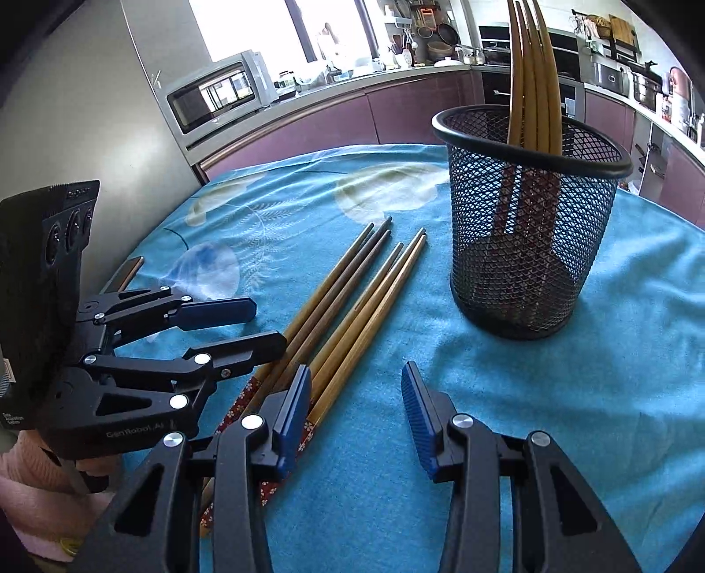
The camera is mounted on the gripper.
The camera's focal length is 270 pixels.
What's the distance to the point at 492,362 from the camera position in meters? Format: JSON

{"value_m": 0.119}

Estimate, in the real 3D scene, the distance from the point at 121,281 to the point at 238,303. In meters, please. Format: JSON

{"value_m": 0.308}

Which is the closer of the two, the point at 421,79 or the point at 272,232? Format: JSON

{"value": "point at 272,232"}

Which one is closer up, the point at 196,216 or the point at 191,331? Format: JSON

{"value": "point at 191,331"}

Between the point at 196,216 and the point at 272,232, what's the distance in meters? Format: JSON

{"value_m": 0.211}

